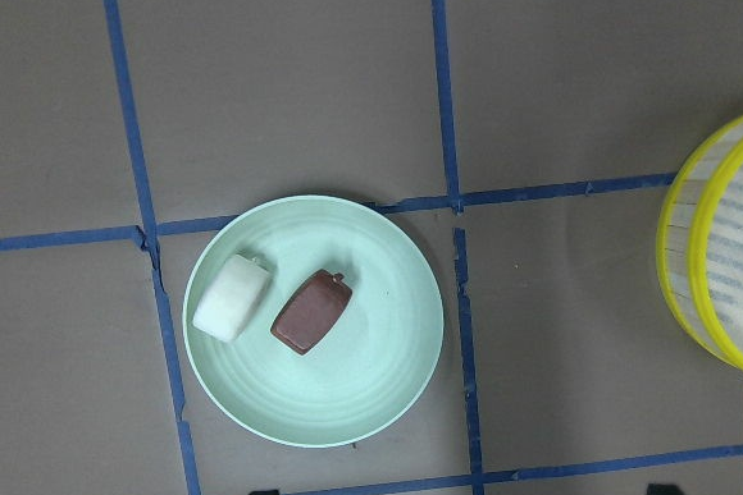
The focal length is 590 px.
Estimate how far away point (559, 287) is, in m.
0.488
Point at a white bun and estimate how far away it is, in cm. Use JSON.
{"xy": [231, 299], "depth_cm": 43.9}
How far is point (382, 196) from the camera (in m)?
0.471
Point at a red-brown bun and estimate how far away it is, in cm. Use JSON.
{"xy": [311, 312], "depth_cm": 43.8}
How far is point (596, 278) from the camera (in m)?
0.487
